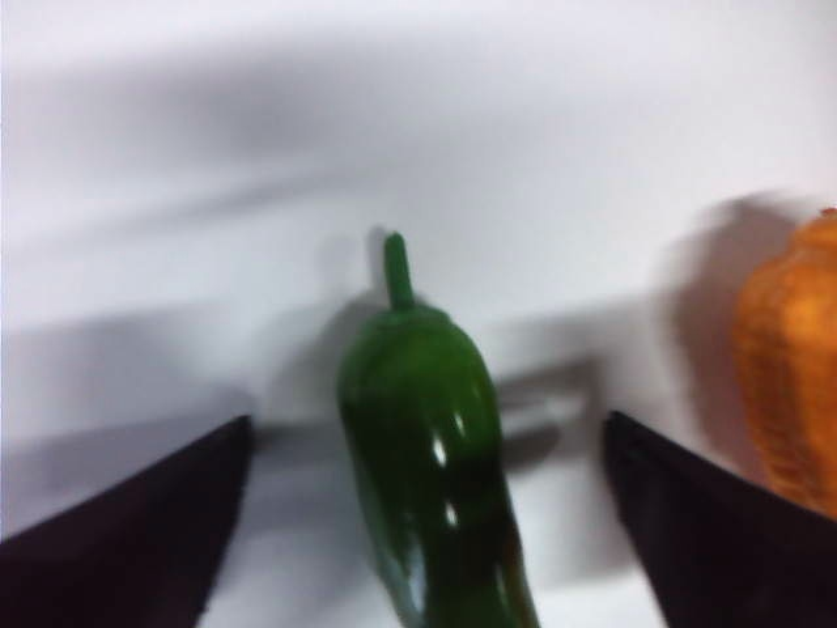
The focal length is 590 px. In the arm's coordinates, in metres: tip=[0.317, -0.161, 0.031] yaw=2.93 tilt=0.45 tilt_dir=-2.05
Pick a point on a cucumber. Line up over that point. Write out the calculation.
Cucumber: at (432, 471)
Where the gripper would land: (428, 434)
Gap right in the image ≈ -0.002 m
Gap up in the image ≈ -0.004 m
Image right, in the arm's axes = (cos(yaw), sin(yaw)) = (cos(2.93), sin(2.93)) = (-0.978, 0.210)
Image up, in the arm's axes = (-sin(yaw), cos(yaw)) = (-0.210, -0.978)
Move = gap right × image right + gap up × image up = -0.002 × (-0.978, 0.210) + (-0.004) × (-0.210, -0.978) = (0.003, 0.003) m
Goal = tip + move = (0.317, -0.161) + (0.003, 0.003) = (0.320, -0.158) m
Distance to move = √(0.003² + 0.003²) = 0.004 m
Already lined up (within 0.02 m)? 0.004 < 0.02, so yes
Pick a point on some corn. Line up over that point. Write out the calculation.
Corn: at (790, 366)
Where the gripper would land: (428, 434)
Gap right in the image ≈ 0.066 m
Gap up in the image ≈ 0.015 m
Image right, in the arm's axes = (cos(yaw), sin(yaw)) = (cos(2.93), sin(2.93)) = (-0.978, 0.210)
Image up, in the arm's axes = (-sin(yaw), cos(yaw)) = (-0.210, -0.978)
Move = gap right × image right + gap up × image up = 0.066 × (-0.978, 0.210) + 0.015 × (-0.210, -0.978) = (-0.068, -0.001) m
Goal = tip + move = (0.317, -0.161) + (-0.068, -0.001) = (0.249, -0.162) m
Distance to move = √((-0.068)² + (-0.001)²) = 0.068 m
Already lined up (within 0.02 m)? 0.068 ≥ 0.02, so no
